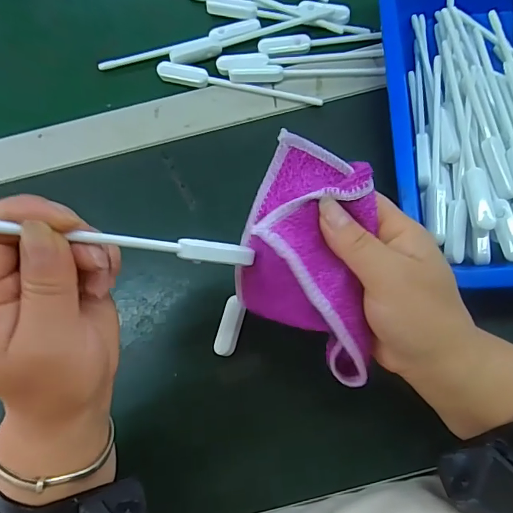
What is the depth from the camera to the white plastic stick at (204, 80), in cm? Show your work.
Edges: (156, 70), (323, 102)
True size parallel to the image plane: about 14.3 cm
Apparent size = sqrt((323 - 156)^2 + (102 - 70)^2) = 170 px
Focal length: about 430 px
Depth = focal length * true size / apparent size = 430 * 14.3 / 170 = 36.2 cm
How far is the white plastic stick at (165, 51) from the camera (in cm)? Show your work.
Edges: (97, 67), (259, 22)
True size parallel to the image plane: about 14.5 cm
Apparent size = sqrt((259 - 97)^2 + (67 - 22)^2) = 168 px
Depth = focal length * true size / apparent size = 430 * 14.5 / 168 = 37.1 cm
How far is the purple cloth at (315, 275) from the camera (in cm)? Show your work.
Edges: (356, 161), (347, 386)
True size parallel to the image plane: about 13.0 cm
Apparent size = sqrt((356 - 347)^2 + (386 - 161)^2) = 225 px
Depth = focal length * true size / apparent size = 430 * 13.0 / 225 = 24.8 cm
